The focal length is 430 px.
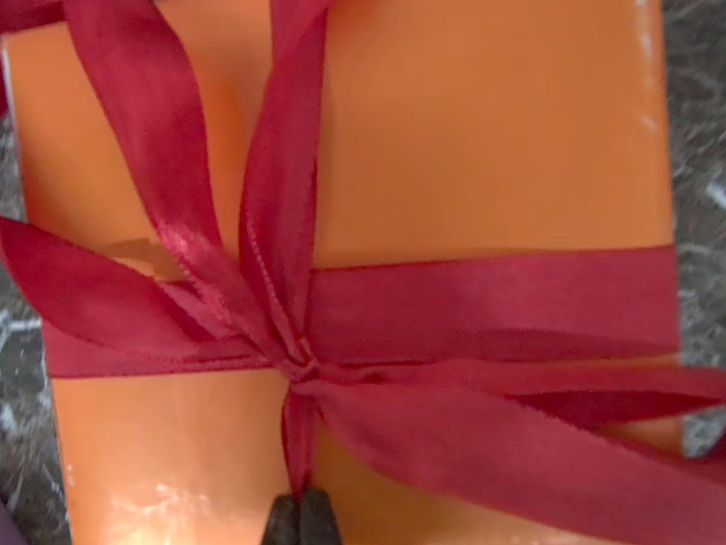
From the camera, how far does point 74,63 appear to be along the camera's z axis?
89mm

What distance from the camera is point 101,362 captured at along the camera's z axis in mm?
93

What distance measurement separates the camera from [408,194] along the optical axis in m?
0.09

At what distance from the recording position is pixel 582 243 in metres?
0.09

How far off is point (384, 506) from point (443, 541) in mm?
14

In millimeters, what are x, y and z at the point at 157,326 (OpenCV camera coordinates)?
(-46, 11, 91)

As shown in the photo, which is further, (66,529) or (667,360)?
(66,529)

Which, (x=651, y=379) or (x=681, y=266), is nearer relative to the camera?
(x=651, y=379)

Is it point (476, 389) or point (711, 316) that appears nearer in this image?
point (476, 389)

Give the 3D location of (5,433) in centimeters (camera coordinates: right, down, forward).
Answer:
(-19.3, 8.1, 20.7)

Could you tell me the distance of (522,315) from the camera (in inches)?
3.63

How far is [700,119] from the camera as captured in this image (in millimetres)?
200

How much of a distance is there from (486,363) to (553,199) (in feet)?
0.11

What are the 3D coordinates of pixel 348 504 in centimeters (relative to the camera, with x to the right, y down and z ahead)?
(-0.4, 4.7, 9.4)

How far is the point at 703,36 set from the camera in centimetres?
19.7

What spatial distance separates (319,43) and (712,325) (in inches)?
8.04

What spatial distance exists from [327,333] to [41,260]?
67 mm

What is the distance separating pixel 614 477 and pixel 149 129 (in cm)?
11.1

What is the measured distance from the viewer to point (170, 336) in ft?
0.30

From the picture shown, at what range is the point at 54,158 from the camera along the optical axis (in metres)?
0.09

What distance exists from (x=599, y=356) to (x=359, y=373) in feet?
0.15
